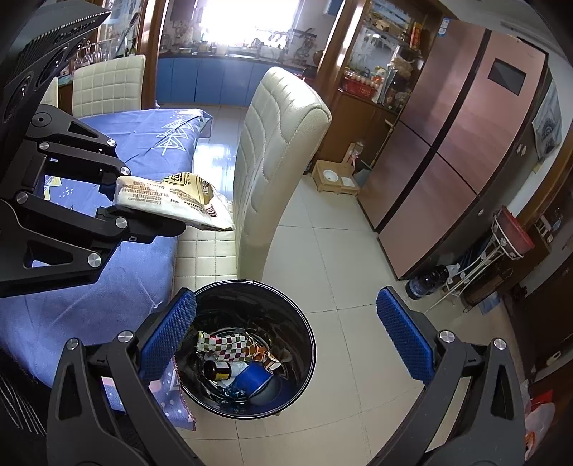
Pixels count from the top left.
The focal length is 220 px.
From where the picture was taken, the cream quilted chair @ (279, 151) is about 11.0 inches away.
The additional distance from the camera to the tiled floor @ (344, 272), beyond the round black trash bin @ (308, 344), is 38.9 inches.
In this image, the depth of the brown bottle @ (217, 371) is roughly 14.1 inches.
